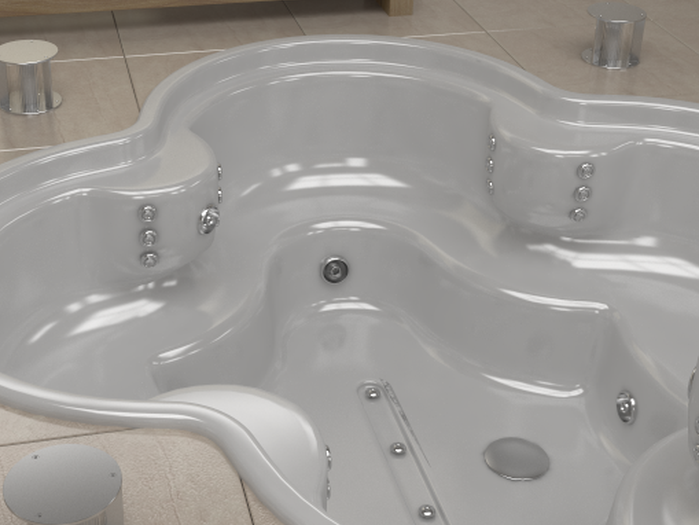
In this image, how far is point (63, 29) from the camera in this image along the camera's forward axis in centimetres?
327

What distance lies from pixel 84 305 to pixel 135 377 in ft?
0.76

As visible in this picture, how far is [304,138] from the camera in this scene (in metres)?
3.29

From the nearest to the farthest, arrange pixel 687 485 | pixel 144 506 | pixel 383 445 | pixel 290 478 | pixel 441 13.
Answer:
pixel 144 506 → pixel 290 478 → pixel 687 485 → pixel 383 445 → pixel 441 13

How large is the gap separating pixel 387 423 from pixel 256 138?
2.74 feet

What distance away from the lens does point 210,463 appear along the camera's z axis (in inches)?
70.8

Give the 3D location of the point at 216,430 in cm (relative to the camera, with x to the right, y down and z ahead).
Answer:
(-20, 25, 184)

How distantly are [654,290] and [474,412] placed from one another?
0.53 metres

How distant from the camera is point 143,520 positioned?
5.56ft

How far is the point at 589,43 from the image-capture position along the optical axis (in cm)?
331

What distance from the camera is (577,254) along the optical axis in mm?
3047

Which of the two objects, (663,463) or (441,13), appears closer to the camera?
(663,463)

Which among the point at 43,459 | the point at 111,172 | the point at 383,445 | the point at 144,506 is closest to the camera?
the point at 43,459

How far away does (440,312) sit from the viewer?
10.3 feet

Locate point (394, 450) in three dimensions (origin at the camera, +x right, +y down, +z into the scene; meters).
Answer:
(0.10, 0.43, 2.83)

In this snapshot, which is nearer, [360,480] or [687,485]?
[687,485]

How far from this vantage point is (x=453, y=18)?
3.44 meters

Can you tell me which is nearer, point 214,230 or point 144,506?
point 144,506

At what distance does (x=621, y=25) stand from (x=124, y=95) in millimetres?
1273

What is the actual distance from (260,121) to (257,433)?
1.41m

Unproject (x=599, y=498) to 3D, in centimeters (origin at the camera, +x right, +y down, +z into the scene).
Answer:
(54, 51, 272)

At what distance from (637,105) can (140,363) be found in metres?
1.32

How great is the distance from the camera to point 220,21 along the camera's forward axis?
3.36 metres
